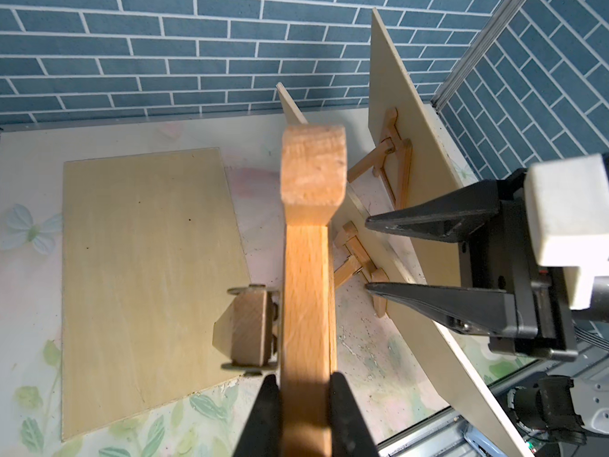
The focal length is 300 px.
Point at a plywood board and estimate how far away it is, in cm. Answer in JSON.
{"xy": [155, 263], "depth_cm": 55.2}
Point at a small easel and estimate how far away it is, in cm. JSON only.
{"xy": [396, 146], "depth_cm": 54.6}
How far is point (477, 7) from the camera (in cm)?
78.1
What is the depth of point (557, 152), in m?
0.755
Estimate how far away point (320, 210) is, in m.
0.078
